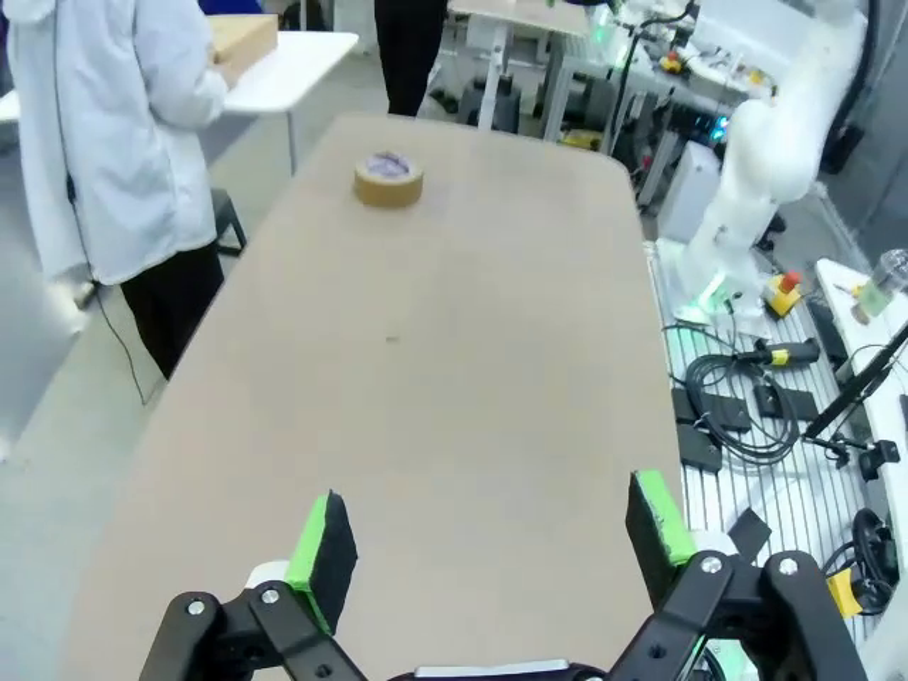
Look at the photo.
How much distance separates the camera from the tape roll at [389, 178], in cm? about 75.0 centimeters
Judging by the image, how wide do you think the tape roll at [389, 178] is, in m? about 0.103 meters
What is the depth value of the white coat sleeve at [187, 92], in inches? about 25.8 inches
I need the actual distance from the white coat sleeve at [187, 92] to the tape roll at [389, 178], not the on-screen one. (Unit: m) about 0.354 meters
